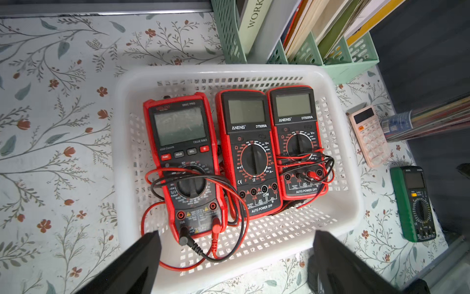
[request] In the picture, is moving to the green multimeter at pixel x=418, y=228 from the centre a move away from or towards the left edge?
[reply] Away from
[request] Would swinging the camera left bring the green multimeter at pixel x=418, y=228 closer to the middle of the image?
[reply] No
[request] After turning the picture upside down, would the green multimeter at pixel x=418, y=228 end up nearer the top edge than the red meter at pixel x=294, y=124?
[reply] Yes
